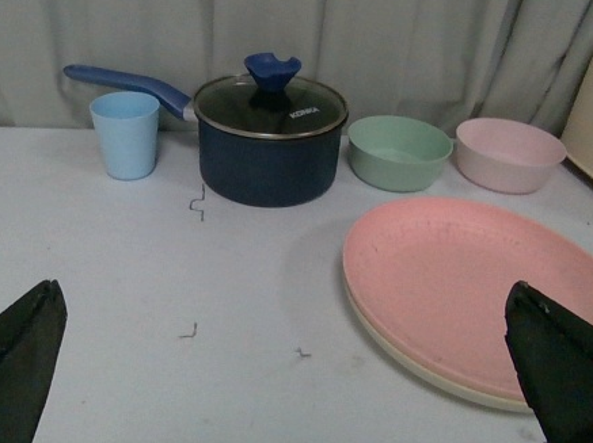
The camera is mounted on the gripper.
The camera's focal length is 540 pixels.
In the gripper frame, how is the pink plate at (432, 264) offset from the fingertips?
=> right 18.1 centimetres; down 25.2 centimetres; forward 30.8 centimetres
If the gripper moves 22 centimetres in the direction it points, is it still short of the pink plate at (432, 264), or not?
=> yes
